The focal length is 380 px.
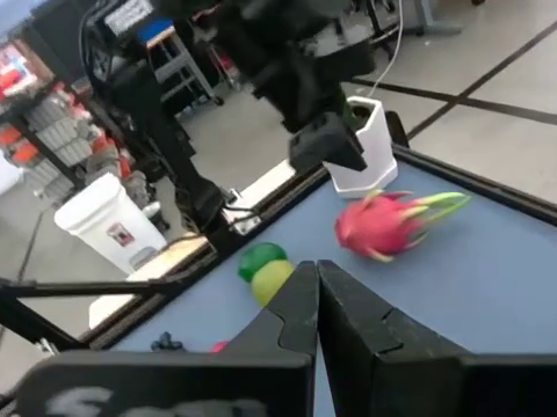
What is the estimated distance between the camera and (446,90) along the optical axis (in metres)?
2.419

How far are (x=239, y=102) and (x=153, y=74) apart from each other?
12.490 feet

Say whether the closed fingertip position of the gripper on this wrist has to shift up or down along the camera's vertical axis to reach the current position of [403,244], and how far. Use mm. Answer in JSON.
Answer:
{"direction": "down", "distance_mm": 33}

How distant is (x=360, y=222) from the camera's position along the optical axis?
1.778ft

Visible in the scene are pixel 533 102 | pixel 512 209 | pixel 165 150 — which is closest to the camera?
pixel 512 209

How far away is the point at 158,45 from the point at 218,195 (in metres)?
3.952

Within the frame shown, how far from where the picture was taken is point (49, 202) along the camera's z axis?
2.542 m

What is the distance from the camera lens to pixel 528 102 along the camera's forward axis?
196.7 centimetres

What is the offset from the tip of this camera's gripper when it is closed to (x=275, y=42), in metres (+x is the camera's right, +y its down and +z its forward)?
(-0.013, -0.162, 0.213)

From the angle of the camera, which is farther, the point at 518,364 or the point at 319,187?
the point at 319,187

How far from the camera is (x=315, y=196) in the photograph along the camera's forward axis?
0.778 m

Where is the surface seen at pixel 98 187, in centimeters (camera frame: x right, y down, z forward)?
(-114.3, -13.6, 236.5)

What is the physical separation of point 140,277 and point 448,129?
1906mm

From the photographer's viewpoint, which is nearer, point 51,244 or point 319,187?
point 319,187

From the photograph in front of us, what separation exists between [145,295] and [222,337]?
0.228 metres

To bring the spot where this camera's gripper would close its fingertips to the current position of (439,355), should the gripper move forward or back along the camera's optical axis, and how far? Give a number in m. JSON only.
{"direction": "back", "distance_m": 0.054}

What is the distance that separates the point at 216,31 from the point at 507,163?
1796mm

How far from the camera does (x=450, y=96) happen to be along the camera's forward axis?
234.9 cm

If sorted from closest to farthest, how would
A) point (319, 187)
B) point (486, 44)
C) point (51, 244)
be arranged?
1. point (319, 187)
2. point (486, 44)
3. point (51, 244)

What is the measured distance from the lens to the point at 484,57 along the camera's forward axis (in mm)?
2486

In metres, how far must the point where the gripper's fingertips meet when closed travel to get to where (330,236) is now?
0.562

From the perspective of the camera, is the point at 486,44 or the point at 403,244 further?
the point at 486,44

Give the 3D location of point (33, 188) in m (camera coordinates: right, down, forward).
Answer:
(-1.617, -0.134, 2.449)

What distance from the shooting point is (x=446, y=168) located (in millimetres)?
626

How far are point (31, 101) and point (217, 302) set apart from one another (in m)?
2.329

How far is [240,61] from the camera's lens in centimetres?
34.1

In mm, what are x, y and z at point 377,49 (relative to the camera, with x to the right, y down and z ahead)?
(905, -1455, 3417)
